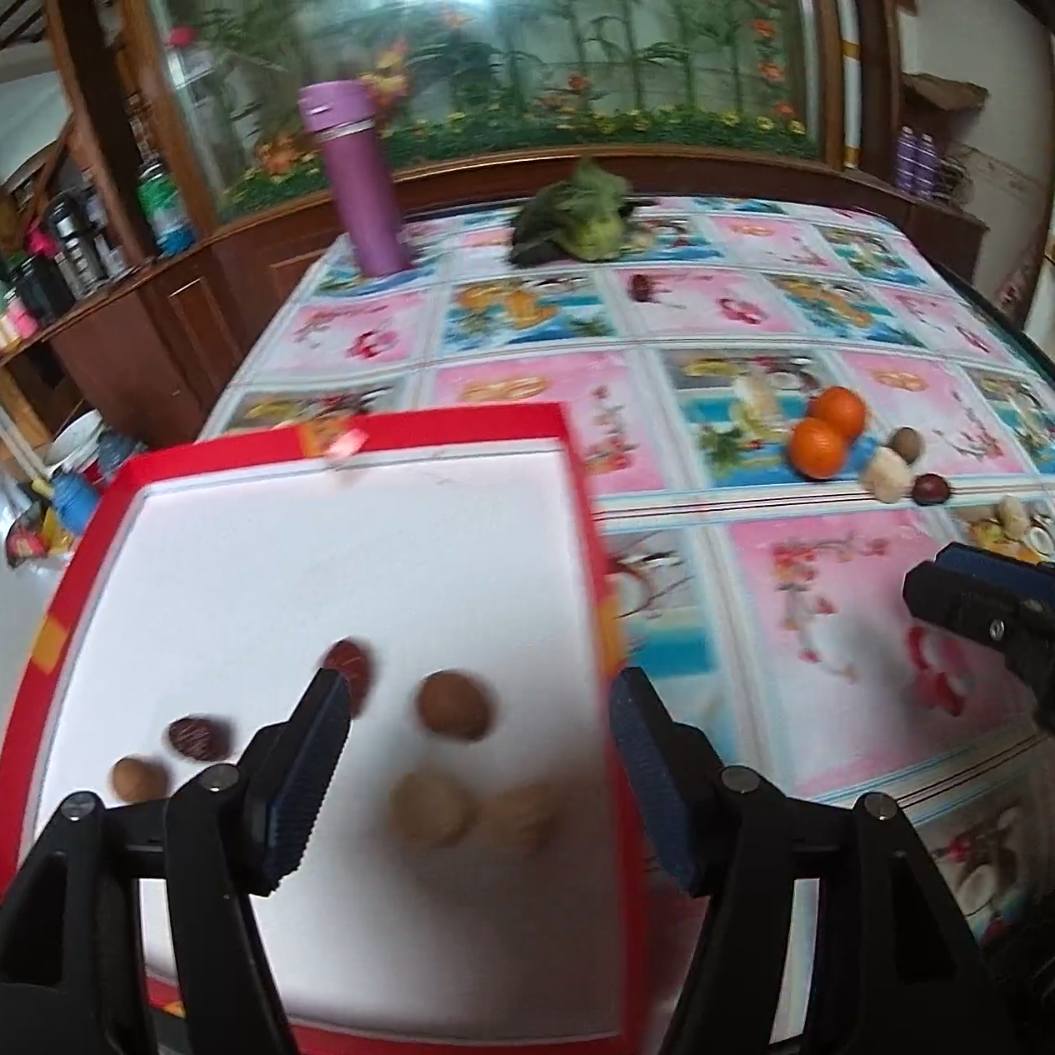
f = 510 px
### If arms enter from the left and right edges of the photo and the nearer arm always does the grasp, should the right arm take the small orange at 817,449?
Yes

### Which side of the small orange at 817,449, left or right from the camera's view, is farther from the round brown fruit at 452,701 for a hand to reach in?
Right

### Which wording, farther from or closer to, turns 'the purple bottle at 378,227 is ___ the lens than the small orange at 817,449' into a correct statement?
Farther from

